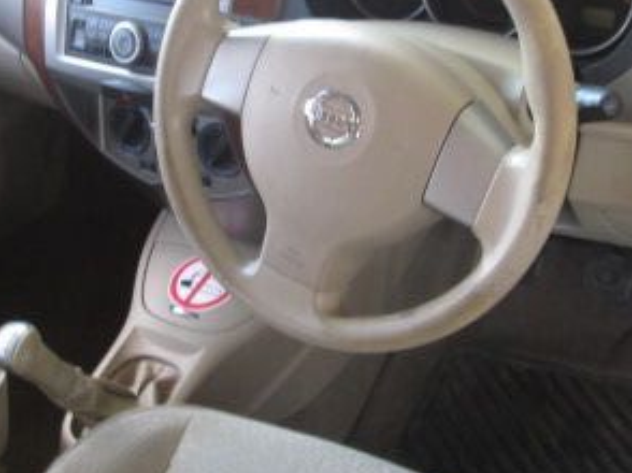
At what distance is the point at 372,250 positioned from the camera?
3.69 feet

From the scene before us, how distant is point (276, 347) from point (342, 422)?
11.4 inches

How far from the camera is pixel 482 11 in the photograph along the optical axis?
1311 millimetres

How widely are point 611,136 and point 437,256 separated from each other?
1.75 ft

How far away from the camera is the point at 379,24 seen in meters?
1.10

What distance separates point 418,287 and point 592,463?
360mm

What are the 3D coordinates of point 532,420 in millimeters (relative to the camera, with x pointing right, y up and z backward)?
(327, -277, -1786)

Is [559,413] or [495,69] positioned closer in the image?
[495,69]

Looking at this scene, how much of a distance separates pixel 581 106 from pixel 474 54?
11 centimetres

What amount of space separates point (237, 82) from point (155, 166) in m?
0.44

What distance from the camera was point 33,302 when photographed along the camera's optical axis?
7.16 ft

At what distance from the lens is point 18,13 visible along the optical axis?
1.55 m

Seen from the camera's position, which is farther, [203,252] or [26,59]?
[26,59]

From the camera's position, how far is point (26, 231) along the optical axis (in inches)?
90.5

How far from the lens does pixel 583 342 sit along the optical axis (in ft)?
5.94

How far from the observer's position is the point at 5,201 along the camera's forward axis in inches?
88.3

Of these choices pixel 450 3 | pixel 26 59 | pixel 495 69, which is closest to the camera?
pixel 495 69

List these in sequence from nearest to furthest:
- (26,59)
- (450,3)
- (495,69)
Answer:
(495,69) → (450,3) → (26,59)

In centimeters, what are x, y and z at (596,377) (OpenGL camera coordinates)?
(42, -21, -179)

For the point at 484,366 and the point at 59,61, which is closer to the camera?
the point at 59,61

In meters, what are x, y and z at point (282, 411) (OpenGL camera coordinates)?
(-0.05, -0.25, -1.66)

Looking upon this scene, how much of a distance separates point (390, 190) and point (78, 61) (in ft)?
1.94

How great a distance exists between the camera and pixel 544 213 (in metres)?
0.97
